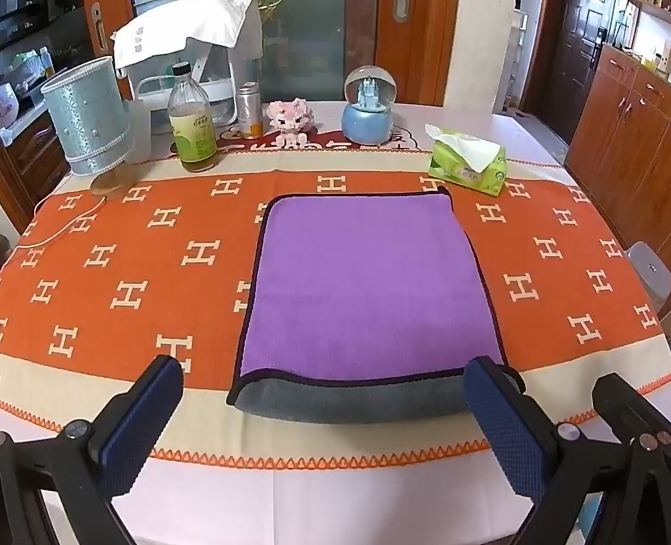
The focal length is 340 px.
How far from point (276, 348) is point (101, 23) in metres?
0.924

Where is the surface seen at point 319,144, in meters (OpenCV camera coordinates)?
(-0.030, -0.249, 0.618)

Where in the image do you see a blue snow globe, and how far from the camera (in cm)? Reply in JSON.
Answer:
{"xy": [370, 105], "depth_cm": 57.3}

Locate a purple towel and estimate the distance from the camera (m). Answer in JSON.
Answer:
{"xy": [365, 276], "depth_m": 0.410}

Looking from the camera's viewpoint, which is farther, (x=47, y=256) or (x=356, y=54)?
(x=356, y=54)

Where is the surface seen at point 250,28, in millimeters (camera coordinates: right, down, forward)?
(-183, -546, 586)

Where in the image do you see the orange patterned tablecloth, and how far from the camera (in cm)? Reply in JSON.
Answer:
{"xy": [115, 276], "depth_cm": 39.8}

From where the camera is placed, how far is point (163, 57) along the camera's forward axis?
0.530 metres

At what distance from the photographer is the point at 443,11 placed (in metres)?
0.590

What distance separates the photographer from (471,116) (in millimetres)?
770

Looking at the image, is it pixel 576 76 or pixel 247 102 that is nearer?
pixel 247 102

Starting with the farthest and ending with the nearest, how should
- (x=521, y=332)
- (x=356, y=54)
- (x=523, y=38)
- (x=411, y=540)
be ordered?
(x=523, y=38) > (x=356, y=54) > (x=521, y=332) > (x=411, y=540)

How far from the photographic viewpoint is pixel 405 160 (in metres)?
0.591

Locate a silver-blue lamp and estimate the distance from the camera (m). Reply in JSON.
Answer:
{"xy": [87, 118], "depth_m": 0.377}

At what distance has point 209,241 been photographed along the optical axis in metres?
0.445

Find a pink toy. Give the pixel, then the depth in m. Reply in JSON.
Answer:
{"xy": [289, 115], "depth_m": 0.577}

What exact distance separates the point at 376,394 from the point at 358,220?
0.829 feet

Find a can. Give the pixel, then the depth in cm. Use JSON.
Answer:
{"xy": [249, 111], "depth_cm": 59.0}

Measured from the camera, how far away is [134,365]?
32.1cm

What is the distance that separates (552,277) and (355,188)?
0.340 metres

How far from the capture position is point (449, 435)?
29.1 cm

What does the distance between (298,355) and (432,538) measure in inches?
9.23

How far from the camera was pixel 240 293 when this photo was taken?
0.393 m
